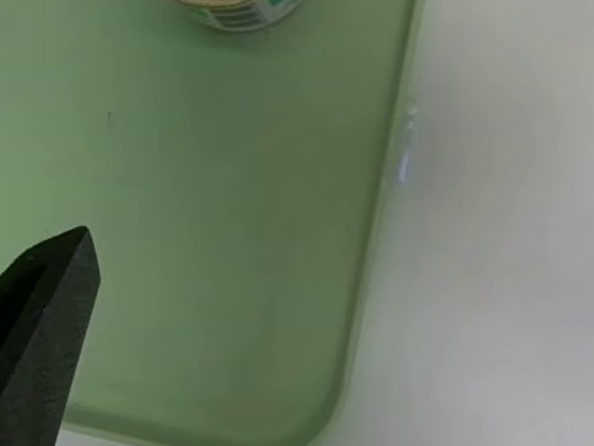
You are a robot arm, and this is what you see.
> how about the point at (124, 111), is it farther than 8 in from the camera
yes
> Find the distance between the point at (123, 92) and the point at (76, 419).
around 4.9 in
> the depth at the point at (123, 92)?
around 13.3 in
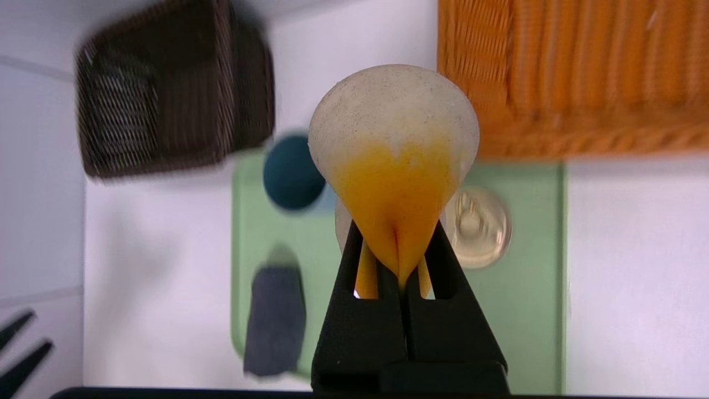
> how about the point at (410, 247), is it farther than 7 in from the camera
no
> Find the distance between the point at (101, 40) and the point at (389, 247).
around 22.7 in
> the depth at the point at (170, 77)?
around 21.6 in
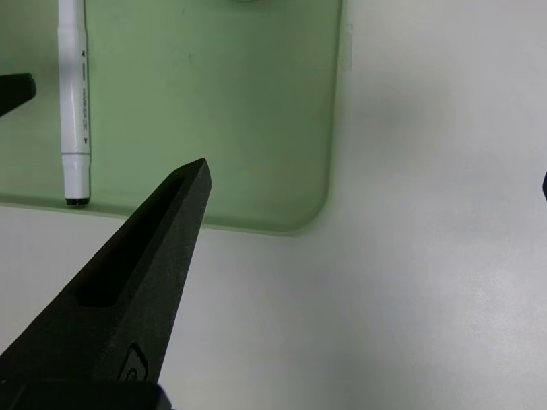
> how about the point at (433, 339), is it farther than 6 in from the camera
yes
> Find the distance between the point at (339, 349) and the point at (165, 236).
around 9.3 in
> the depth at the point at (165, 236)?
around 3.7 in
